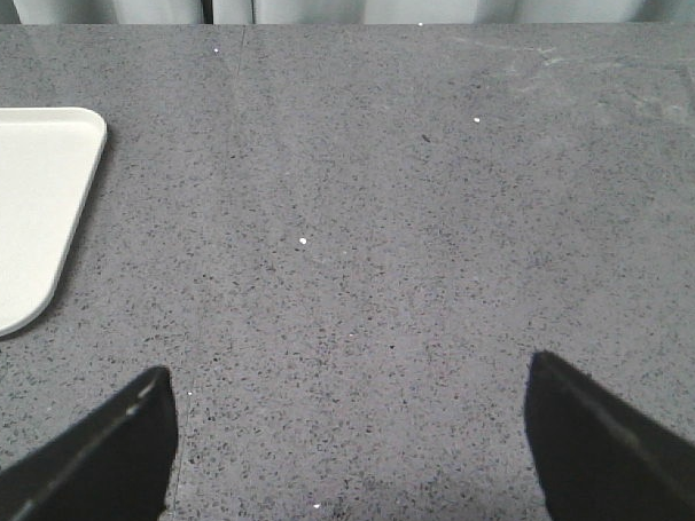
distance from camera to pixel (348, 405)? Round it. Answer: I'd say 32 cm.
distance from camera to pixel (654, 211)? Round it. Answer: I'd say 42 cm.
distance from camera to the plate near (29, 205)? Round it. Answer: I'd say 42 cm.
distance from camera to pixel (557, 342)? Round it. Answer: I'd say 35 cm.
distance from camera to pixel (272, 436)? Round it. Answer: I'd say 31 cm.
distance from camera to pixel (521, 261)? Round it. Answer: I'd say 39 cm.
